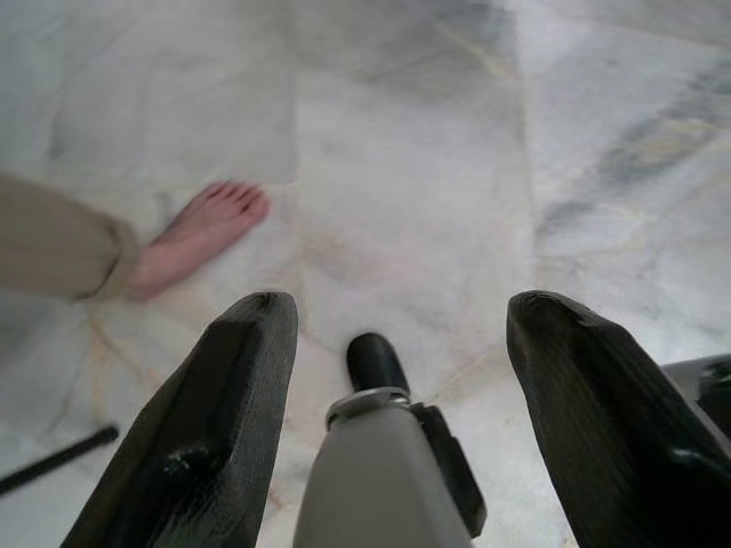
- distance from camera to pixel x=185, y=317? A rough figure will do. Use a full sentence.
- The camera sees pixel x=185, y=317 at a depth of 66 cm.
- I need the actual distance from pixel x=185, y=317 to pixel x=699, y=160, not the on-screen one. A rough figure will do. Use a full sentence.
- Pixel x=185, y=317 and pixel x=699, y=160 are 76 cm apart.
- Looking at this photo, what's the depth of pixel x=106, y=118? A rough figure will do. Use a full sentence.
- In camera coordinates, pixel x=106, y=118 has a depth of 79 cm.
